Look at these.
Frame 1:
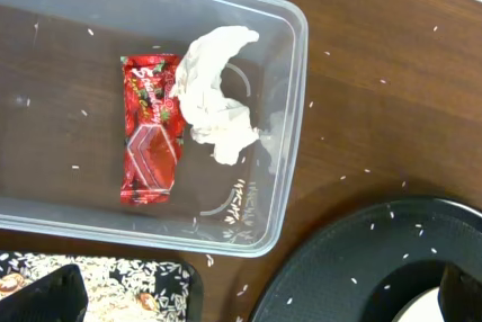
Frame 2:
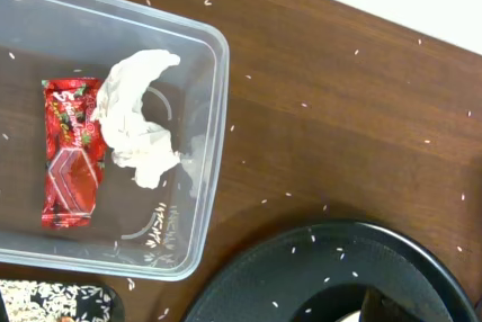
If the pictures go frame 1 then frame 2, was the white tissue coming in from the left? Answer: No.
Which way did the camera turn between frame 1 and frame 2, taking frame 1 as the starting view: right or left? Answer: Right.
